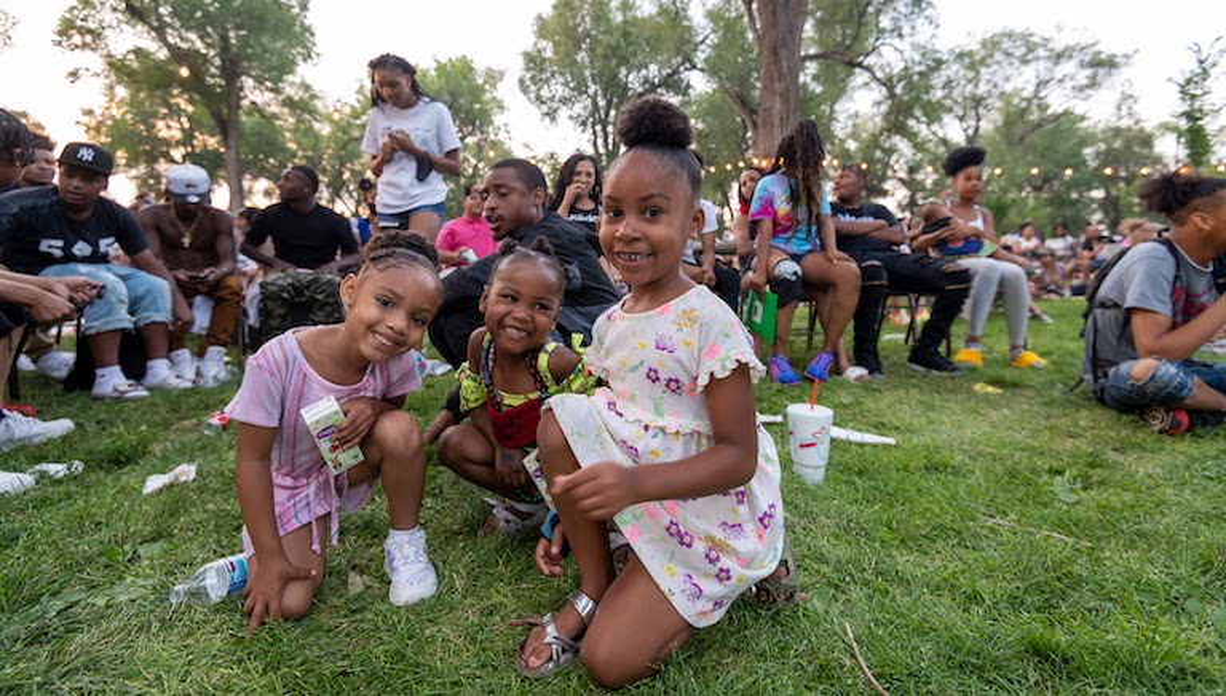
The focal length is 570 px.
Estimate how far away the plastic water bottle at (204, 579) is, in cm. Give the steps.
Edges: (169, 598), (247, 570)
Actual size parallel to the image plane: about 24.4 cm
Apparent size = sqrt((247 - 169)^2 + (598 - 570)^2) = 83 px
Distance = focal length * actual size / apparent size = 570 * 24.4 / 83 = 167.6 cm
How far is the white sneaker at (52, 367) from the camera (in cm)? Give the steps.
Edges: (34, 360), (75, 360)
Actual size parallel to the image plane: about 32.7 cm
Apparent size = 75 - 34 = 41 px
Distance = focal length * actual size / apparent size = 570 * 32.7 / 41 = 454.6 cm
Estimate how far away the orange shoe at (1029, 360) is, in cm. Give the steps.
Edges: (1010, 362), (1047, 362)
Actual size parallel to the image plane: about 33.1 cm
Apparent size = 1047 - 1010 = 37 px
Distance = focal length * actual size / apparent size = 570 * 33.1 / 37 = 509.9 cm
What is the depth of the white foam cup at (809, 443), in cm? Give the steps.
Edges: (815, 404), (807, 483)
Actual size parallel to the image plane: about 34.4 cm
Apparent size = sqrt((815 - 807)^2 + (483 - 404)^2) = 79 px
Distance = focal length * actual size / apparent size = 570 * 34.4 / 79 = 248.2 cm
